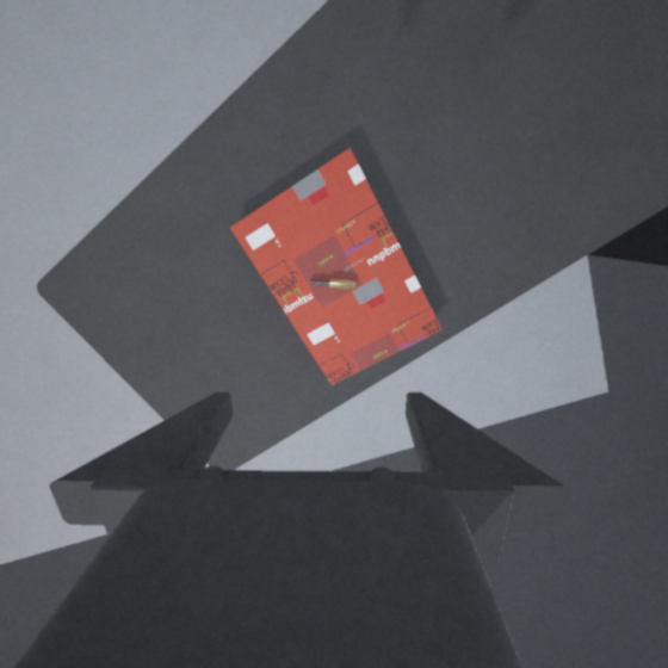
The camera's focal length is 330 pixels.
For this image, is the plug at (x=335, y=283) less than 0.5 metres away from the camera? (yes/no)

yes

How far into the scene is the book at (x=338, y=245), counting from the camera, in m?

0.286 metres

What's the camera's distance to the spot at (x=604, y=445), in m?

1.086 metres

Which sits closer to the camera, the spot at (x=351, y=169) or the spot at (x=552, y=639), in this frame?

the spot at (x=351, y=169)

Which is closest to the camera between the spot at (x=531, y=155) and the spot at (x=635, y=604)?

the spot at (x=531, y=155)

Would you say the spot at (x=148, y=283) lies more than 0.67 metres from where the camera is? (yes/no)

no

